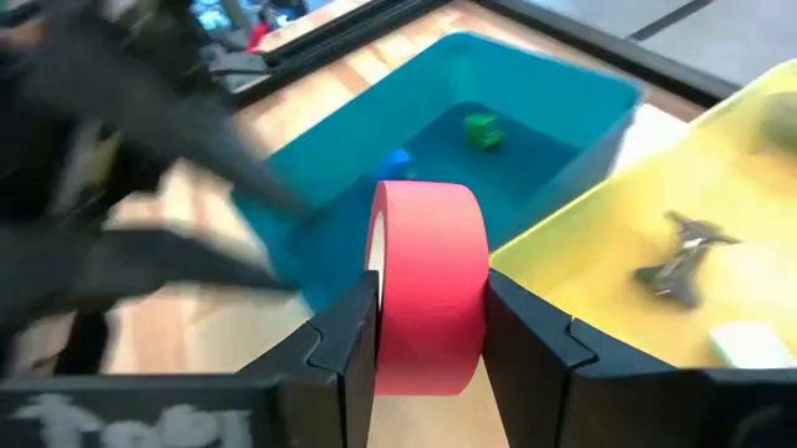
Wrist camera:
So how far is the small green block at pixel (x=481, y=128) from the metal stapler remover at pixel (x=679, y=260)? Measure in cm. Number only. 18.1
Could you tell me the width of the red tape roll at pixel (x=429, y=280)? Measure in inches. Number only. 0.9
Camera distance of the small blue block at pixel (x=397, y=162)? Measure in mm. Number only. 340
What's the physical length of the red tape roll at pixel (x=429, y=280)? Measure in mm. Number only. 57
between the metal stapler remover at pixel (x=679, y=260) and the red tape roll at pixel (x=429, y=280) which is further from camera metal stapler remover
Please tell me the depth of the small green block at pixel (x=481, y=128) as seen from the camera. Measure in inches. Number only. 14.0
